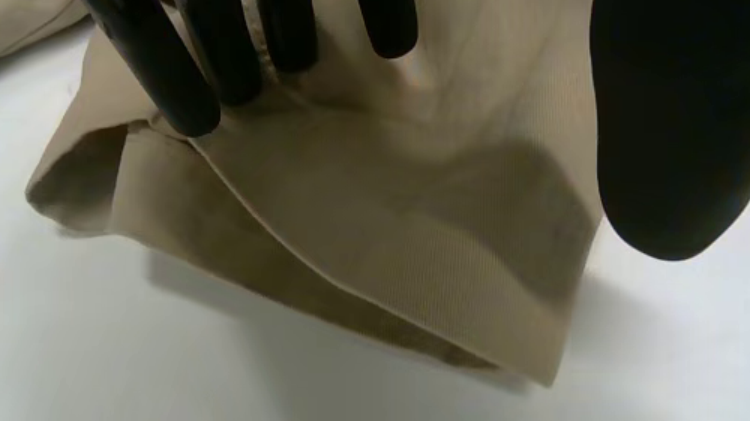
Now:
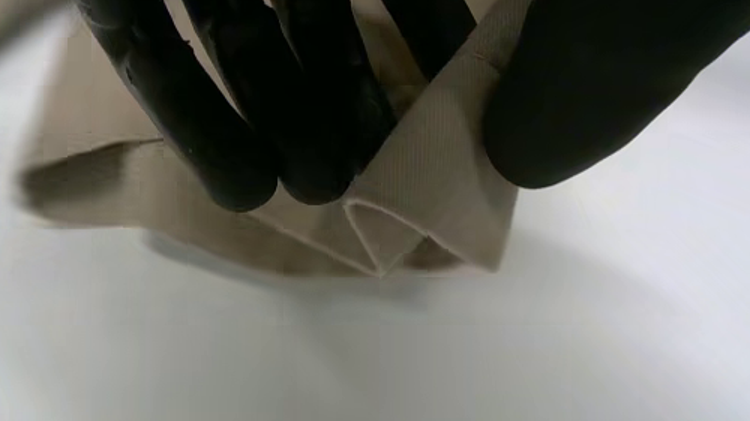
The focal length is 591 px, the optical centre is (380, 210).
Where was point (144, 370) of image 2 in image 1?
out of view
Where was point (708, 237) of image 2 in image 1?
out of view
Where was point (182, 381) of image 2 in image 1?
out of view
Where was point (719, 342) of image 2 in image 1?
out of view
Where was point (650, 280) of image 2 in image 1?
out of view
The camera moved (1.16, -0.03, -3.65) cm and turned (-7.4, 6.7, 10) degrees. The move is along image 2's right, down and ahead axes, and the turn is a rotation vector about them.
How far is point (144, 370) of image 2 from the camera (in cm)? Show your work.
Same point in image 1: out of view, so can't triangulate
Estimated depth ≈ 21.8 cm
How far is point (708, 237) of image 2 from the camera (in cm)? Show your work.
Same point in image 1: out of view, so can't triangulate
Estimated depth ≈ 22.2 cm
